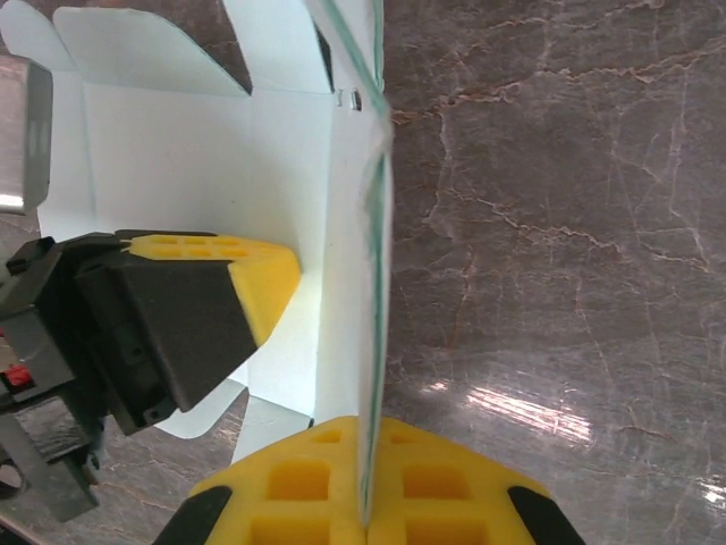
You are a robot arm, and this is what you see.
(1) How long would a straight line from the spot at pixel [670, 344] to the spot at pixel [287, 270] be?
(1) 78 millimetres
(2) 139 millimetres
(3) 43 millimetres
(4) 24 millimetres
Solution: 2
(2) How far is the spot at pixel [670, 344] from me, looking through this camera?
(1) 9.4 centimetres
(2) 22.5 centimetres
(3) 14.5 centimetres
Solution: 3
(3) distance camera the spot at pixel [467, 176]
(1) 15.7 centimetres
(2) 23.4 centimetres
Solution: 1
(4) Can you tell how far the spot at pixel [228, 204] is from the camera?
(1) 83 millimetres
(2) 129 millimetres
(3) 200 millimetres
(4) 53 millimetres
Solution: 3
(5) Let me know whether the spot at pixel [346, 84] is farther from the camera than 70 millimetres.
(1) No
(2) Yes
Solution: 2
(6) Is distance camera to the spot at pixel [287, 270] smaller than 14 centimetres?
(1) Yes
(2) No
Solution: 2
